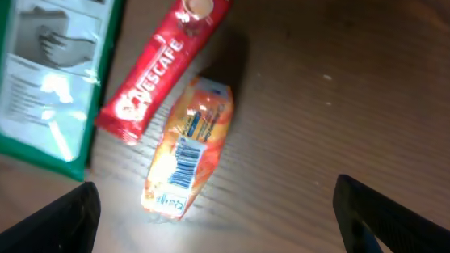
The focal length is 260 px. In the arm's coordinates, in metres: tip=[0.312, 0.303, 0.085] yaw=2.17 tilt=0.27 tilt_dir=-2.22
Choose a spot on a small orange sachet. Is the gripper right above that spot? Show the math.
Small orange sachet: pixel (190, 144)
Spot straight below the gripper: (219, 154)
Gap right in the image ≈ -0.014 m
Gap up in the image ≈ 0.008 m
Image right, in the arm's axes = (cos(yaw), sin(yaw)) = (cos(2.17), sin(2.17)) = (-0.564, 0.826)
Image up, in the arm's axes = (-sin(yaw), cos(yaw)) = (-0.826, -0.564)
Move = gap right × image right + gap up × image up = -0.014 × (-0.564, 0.826) + 0.008 × (-0.826, -0.564) = (0.001, -0.016) m
Goal = tip + move = (0.312, 0.303) + (0.001, -0.016) = (0.313, 0.287) m
Distance to move = √(0.001² + (-0.016)²) = 0.016 m
Lined up (within 0.02 m)? 0.016 < 0.02, so yes
